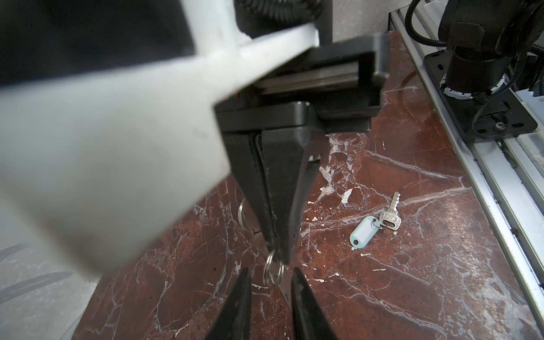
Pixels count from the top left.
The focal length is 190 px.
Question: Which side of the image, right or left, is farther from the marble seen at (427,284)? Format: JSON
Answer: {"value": "left"}

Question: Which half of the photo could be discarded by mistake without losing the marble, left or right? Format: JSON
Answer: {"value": "left"}

